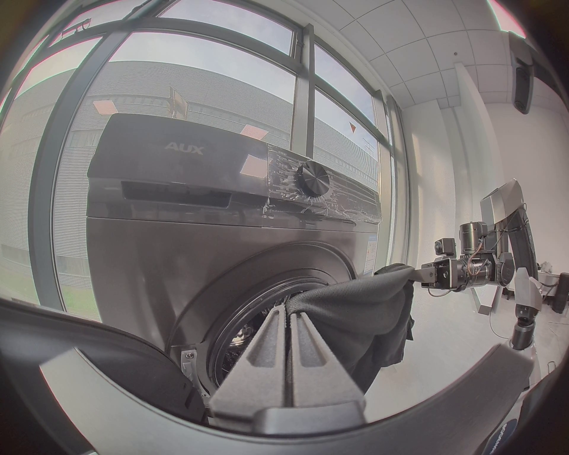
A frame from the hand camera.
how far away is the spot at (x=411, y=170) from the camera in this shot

1.814 m

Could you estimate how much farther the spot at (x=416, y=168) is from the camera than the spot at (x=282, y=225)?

1.539 m

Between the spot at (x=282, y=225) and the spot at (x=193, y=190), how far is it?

0.125 m

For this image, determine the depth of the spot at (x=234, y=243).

0.186 m

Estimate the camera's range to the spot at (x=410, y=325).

0.592 m

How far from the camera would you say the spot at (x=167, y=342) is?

0.141 m

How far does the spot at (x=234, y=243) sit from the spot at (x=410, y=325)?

0.991 m

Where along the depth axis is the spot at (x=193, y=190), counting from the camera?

0.149 m

